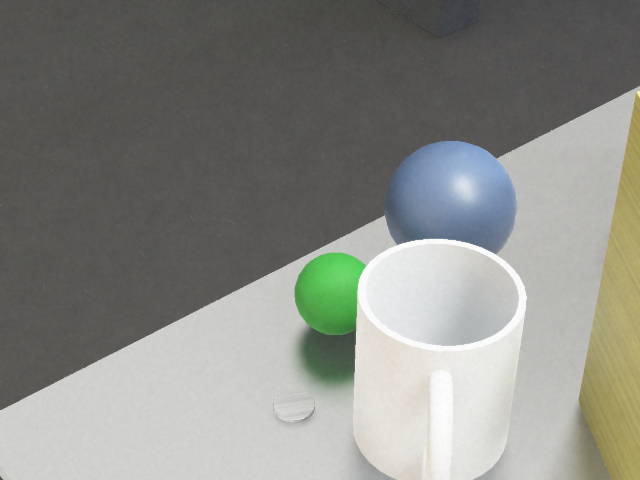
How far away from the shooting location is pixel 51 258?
1.976 meters

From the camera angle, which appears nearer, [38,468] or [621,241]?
[621,241]

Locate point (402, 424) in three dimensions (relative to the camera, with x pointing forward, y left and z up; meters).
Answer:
(0.567, -0.035, -0.077)

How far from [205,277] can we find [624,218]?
1432 millimetres

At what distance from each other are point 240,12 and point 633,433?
6.725 feet

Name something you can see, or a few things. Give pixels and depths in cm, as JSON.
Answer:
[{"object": "mug", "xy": [436, 377], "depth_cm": 53.8}]

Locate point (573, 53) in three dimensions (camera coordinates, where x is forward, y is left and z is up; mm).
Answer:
(2426, -453, 334)

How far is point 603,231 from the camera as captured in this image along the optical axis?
72.4 cm

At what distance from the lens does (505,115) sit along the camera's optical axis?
2.272m

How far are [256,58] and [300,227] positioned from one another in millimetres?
482

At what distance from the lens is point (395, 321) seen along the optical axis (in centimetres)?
61.0

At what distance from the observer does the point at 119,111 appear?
227.0 centimetres

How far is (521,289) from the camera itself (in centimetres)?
56.4

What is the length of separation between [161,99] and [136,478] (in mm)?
1754

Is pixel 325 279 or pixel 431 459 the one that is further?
pixel 325 279

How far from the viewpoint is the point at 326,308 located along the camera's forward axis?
0.635 meters

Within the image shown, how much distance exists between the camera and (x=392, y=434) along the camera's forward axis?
22.61 inches

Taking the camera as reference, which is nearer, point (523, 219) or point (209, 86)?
point (523, 219)
